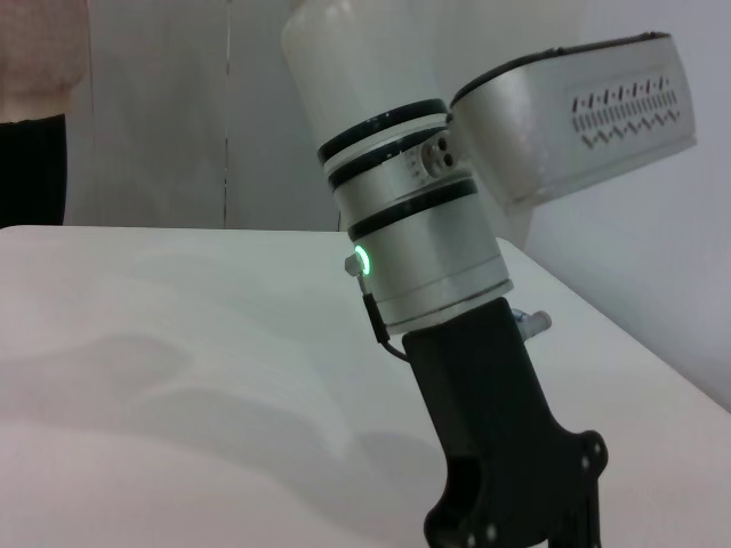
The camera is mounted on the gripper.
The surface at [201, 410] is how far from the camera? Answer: Approximately 18.5 in
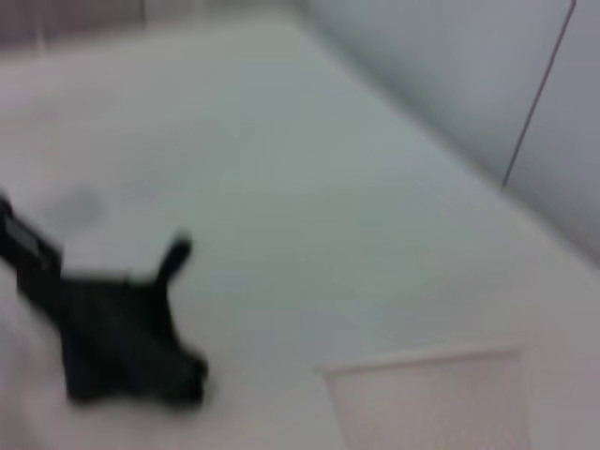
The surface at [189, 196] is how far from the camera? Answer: Approximately 18.0 in
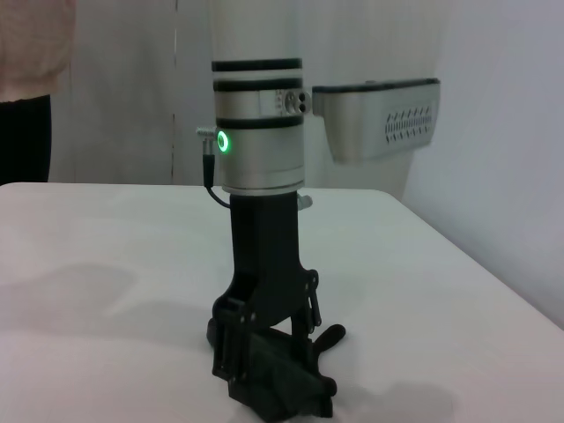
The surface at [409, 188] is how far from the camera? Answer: Approximately 35.6 in
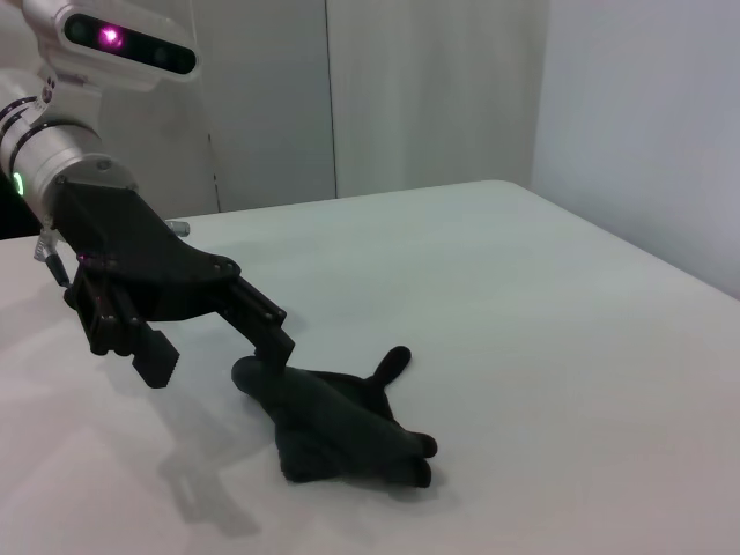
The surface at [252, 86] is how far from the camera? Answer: Approximately 58.5 in
